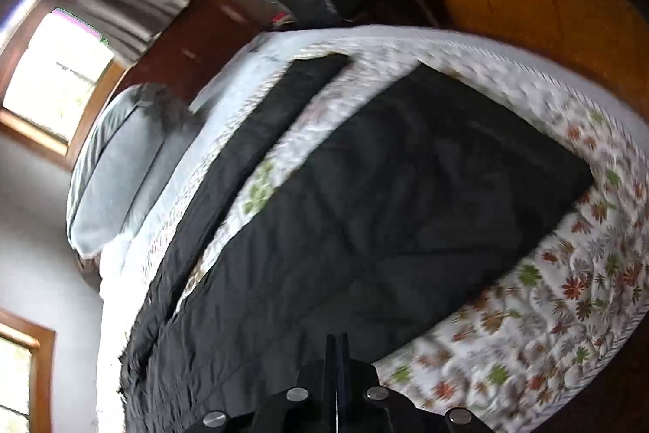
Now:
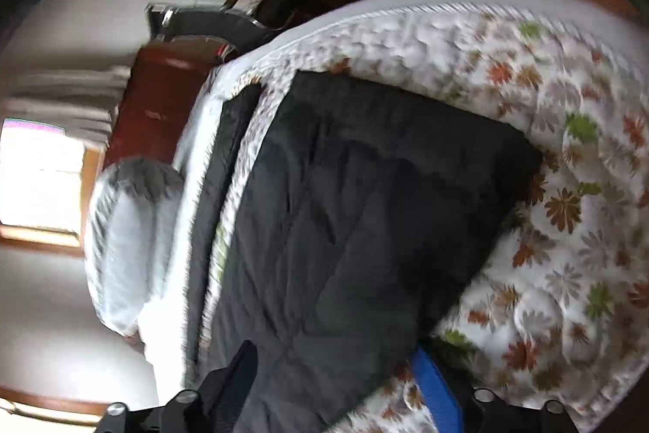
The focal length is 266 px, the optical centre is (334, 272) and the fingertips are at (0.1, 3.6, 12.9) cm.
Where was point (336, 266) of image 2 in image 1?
[453, 206]
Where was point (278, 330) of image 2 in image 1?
[360, 251]
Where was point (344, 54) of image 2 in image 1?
[454, 70]
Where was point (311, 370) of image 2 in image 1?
[391, 288]
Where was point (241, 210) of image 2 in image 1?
[324, 148]
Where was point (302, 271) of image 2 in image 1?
[409, 204]
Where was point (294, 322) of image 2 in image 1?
[388, 244]
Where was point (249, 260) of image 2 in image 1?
[330, 190]
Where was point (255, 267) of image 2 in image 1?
[342, 195]
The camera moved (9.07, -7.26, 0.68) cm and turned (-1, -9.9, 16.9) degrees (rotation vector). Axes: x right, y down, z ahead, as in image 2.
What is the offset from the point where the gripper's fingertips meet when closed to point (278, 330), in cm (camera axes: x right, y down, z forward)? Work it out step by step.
Same point in image 1: (360, 251)
Lens distortion: small
With the camera's turn undone = (360, 251) rotated by (1, 9.9, -16.9) degrees = (399, 232)
Disparity in x = 399 - 278 = 121 px
Pixels from centre = 399 - 334 = 65 px
Depth = (focal length * move right - pixels from centre * move ahead) / disparity = (266 * 9.07 - 65 * 0.68) / 121 = (2412.62 - 44.2) / 121 = 2368.42 / 121 = 19.6 cm
Right of the camera ≈ -4.3 cm
Down from the camera ≈ 4.4 cm
Offset = (right, down, depth) - fingertips = (-4.3, 4.4, 19.6) - (0.1, 3.6, 12.9) = (-4.4, 0.8, 6.7) cm
Is that point where the fingertips would close? no
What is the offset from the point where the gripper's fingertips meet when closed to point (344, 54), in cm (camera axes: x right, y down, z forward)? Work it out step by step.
Same point in image 1: (454, 70)
Lens distortion: too large to triangulate
Depth ≈ 18.5 cm
Right of the camera ≈ 0.9 cm
Down from the camera ≈ -20.2 cm
Offset = (right, down, depth) - fingertips = (0.9, -20.2, 18.5) - (0.1, 3.6, 12.9) = (0.8, -23.8, 5.6) cm
Is that point where the fingertips would close? no
